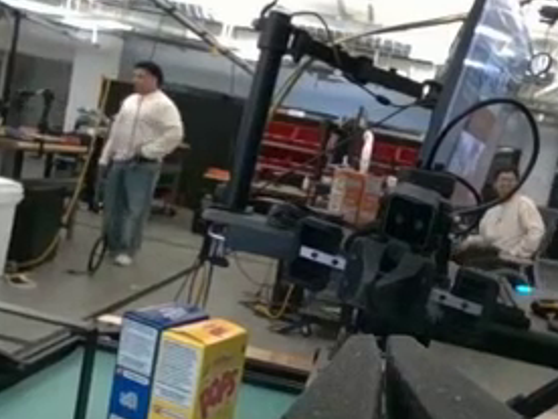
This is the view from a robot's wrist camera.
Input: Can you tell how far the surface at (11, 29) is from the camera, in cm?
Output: Looks like 511 cm.
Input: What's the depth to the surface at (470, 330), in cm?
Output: It's about 55 cm away.
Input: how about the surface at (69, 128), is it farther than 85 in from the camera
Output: Yes
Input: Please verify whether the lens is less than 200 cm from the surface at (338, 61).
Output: Yes
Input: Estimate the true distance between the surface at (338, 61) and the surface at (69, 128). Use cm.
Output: Just about 413 cm.
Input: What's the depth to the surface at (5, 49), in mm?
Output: I'd say 5153 mm.
